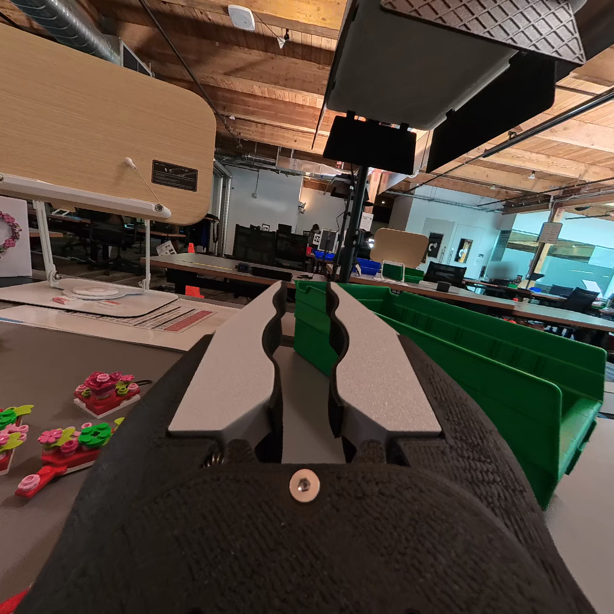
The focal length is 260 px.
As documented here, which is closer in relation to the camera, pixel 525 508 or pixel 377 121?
pixel 525 508

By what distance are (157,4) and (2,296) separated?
4840mm

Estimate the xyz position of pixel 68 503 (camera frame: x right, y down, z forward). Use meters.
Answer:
(-0.128, 0.105, 0.138)

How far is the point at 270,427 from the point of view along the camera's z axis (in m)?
0.08

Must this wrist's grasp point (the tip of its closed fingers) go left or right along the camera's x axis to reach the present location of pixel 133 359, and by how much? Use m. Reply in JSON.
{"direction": "left", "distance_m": 0.190}

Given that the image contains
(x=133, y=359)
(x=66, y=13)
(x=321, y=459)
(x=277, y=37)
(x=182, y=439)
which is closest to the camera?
(x=182, y=439)

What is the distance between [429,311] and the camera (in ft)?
1.34

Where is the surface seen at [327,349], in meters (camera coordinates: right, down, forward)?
(0.025, 0.051, 0.311)

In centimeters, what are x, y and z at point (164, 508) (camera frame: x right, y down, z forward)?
(-2.6, 3.7, 4.7)

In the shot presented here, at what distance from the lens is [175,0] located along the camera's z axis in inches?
103.76

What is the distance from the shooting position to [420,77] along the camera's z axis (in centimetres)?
34.5

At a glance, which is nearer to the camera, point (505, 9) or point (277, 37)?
point (505, 9)

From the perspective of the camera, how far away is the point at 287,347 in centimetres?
38.8

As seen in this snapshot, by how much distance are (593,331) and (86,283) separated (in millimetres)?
3351

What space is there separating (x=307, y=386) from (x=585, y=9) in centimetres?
311.5

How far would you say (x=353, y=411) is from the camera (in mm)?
68

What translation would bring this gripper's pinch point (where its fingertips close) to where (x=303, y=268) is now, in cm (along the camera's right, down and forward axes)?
(-5.0, -51.9, 340.5)

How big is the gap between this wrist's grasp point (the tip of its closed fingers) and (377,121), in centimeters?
47.1

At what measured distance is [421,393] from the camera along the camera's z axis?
73 mm

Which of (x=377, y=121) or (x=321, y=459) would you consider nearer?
(x=321, y=459)

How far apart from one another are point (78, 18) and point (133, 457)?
15.098ft

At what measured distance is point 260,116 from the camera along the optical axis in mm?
4996

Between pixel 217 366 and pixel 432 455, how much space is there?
63 mm

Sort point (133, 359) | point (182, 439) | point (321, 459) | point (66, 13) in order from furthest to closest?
point (66, 13)
point (133, 359)
point (321, 459)
point (182, 439)

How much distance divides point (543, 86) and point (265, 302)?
0.38 m

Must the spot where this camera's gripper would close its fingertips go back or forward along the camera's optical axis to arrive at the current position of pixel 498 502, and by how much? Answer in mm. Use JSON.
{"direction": "back", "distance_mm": 102}

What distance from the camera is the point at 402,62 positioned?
1.040 feet
